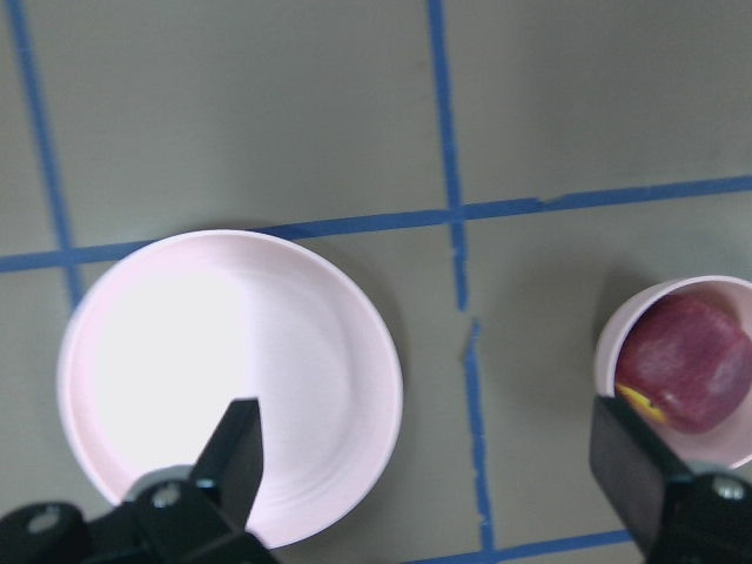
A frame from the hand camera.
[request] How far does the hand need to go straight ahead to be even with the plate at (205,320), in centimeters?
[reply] Roughly 18.0 cm ahead of the tips.
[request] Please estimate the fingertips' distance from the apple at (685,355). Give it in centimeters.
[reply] That's about 22.7 cm.
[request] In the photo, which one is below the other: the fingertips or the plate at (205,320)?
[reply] The fingertips appear below the plate at (205,320) in the photo.
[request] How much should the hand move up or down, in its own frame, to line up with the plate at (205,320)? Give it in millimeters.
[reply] It's 24 mm down in the gripper's frame.
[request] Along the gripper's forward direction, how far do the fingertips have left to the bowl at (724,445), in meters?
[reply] About 0.172 m.
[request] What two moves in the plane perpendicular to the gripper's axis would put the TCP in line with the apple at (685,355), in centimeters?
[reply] It's 15.9 cm right and 3.7 cm down.
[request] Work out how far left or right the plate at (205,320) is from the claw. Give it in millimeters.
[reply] Looks like 128 mm left.
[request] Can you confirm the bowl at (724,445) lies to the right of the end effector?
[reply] yes
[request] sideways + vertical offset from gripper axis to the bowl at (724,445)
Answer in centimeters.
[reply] You'd move 19.8 cm right and 10.2 cm down.
